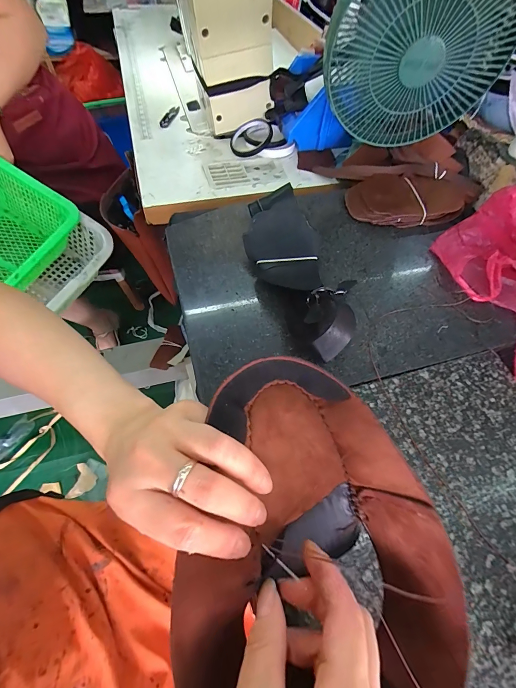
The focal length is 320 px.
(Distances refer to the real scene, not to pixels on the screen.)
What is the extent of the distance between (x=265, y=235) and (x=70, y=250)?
502mm

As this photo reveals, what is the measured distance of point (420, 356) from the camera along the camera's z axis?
38.9 centimetres

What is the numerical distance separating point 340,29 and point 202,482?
0.53 meters

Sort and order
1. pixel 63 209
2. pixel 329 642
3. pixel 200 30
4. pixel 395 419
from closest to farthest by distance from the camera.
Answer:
pixel 329 642
pixel 395 419
pixel 200 30
pixel 63 209

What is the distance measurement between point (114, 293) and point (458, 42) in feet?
3.93

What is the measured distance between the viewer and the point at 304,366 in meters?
0.21

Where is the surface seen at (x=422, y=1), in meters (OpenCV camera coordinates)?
(0.186, -0.387, 0.360)

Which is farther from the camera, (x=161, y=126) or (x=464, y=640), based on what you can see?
(x=161, y=126)

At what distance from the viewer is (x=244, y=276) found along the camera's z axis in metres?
0.45

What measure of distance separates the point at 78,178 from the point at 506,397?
3.471ft

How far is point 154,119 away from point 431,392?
0.77m

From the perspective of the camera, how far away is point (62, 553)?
35.1 cm

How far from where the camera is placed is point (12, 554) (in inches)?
12.75

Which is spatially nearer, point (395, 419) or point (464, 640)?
point (464, 640)

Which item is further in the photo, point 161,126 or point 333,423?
point 161,126

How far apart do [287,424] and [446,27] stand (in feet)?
1.66

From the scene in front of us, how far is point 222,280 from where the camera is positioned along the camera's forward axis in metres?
0.44

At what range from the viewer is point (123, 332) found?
50.19 inches

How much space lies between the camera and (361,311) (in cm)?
42.2

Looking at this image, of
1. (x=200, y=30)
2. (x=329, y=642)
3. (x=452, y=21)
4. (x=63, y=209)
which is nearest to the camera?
(x=329, y=642)

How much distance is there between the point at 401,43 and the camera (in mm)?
398

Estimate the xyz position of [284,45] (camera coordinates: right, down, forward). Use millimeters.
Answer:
(85, -969, 1036)

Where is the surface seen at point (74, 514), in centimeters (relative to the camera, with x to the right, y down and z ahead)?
(-22.0, 20.5, 38.2)
